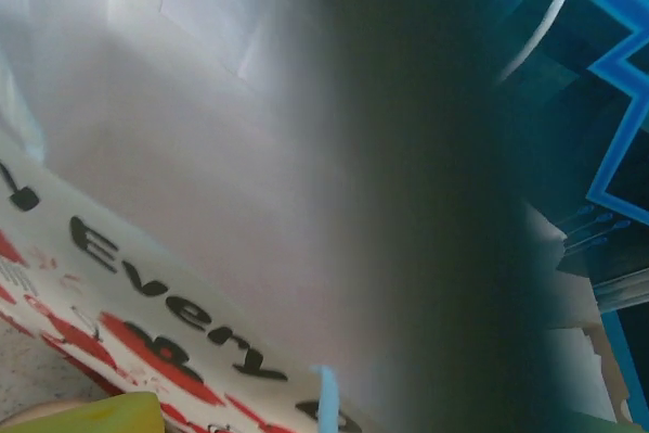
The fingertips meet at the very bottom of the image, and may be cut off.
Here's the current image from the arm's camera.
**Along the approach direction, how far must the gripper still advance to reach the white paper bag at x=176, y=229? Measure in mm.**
258 mm

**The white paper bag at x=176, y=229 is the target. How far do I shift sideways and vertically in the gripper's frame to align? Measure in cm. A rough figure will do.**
left: 12 cm; down: 7 cm

